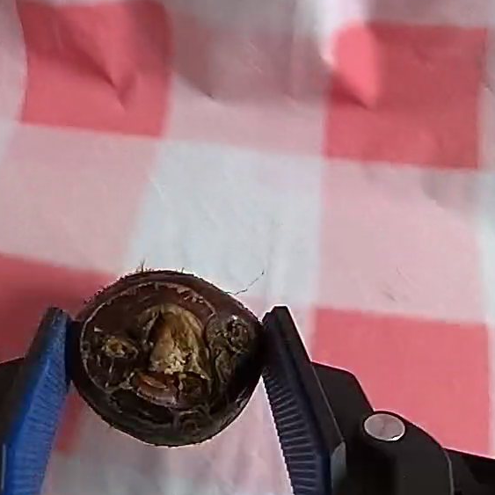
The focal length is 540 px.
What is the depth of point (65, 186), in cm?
18.4
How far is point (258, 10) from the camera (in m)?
0.16
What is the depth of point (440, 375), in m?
0.14
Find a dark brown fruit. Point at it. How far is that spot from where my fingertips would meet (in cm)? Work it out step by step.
Where the fingertips would meet: at (171, 339), depth ≈ 12.9 cm
Dark brown fruit: at (166, 366), depth ≈ 10.1 cm
Forward = object depth - fingertip depth = 10.1 - 12.9 = -2.8 cm
Right of the fingertips ≈ -0.1 cm
Down from the fingertips ≈ -0.2 cm
Total distance = sqrt(forward^2 + right^2 + down^2) = sqrt((-2.8)^2 + (-0.1)^2 + (-0.2)^2) = 2.8 cm
